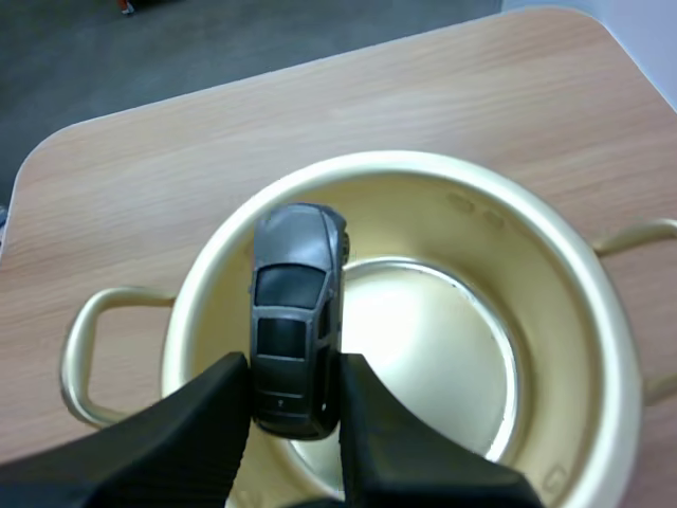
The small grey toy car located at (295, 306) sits 11 centimeters from the camera.
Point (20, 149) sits 145 centimeters from the camera.
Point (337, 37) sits 146 centimeters from the camera.
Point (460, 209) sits 18 centimeters from the camera.
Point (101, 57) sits 162 centimeters from the camera.
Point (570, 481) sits 12 centimeters from the camera.
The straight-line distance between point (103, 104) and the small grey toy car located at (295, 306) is 172 centimeters.
